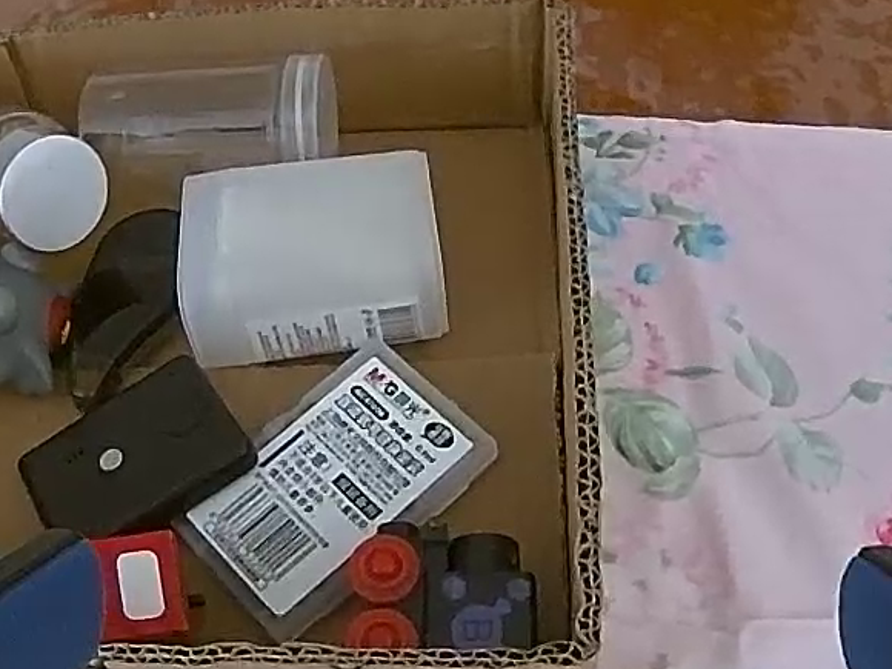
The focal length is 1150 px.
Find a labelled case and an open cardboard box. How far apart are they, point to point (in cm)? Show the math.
Labelled case: pixel (339, 468), depth ≈ 33.6 cm
Open cardboard box: pixel (568, 336), depth ≈ 31.3 cm
Difference in the image plane ≈ 7.7 cm
Depth difference = 33.6 − 31.3 = 2.3 cm
Total distance = √(difference in the image plane² + depth difference²) = √(7.7² + 2.3²) = 8.0 cm
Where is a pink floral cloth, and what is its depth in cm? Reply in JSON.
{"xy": [869, 336], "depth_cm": 39.5}
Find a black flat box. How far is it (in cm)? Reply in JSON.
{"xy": [131, 460], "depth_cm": 33.4}
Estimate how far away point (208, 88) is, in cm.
39.7
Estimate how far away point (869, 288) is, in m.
0.408
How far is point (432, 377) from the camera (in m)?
0.370
